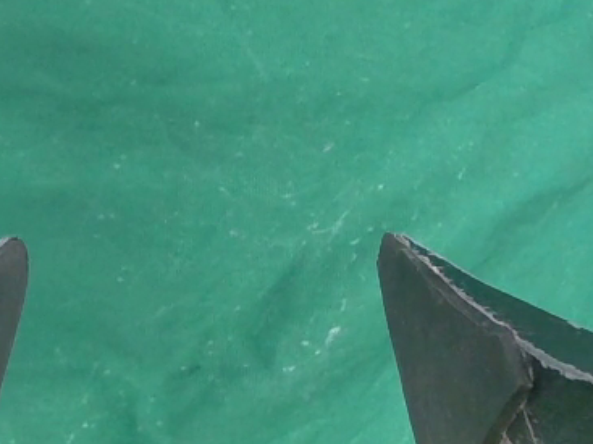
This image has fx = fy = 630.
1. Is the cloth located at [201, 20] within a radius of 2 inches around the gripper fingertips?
No.
